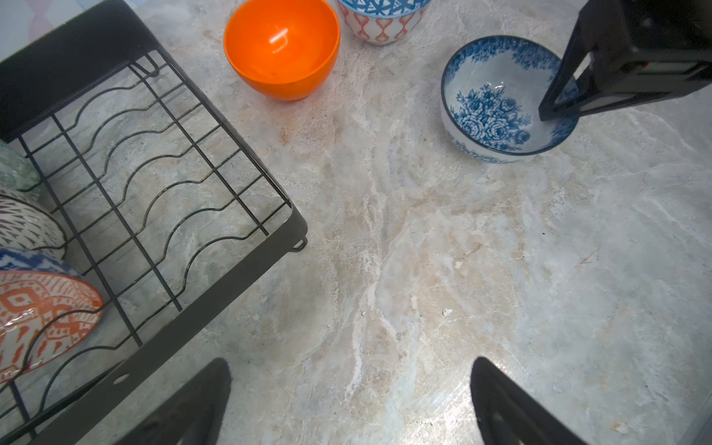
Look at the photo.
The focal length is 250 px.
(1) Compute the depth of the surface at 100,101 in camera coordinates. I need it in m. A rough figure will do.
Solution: Approx. 0.26 m.
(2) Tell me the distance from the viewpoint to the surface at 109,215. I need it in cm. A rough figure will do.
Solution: Approx. 25 cm.
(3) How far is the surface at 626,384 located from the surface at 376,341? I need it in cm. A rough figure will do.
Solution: Approx. 21 cm.
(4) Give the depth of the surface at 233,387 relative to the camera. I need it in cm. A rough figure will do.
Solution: Approx. 21 cm.
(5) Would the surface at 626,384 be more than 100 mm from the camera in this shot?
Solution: Yes.
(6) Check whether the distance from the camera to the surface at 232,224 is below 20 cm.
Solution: No.
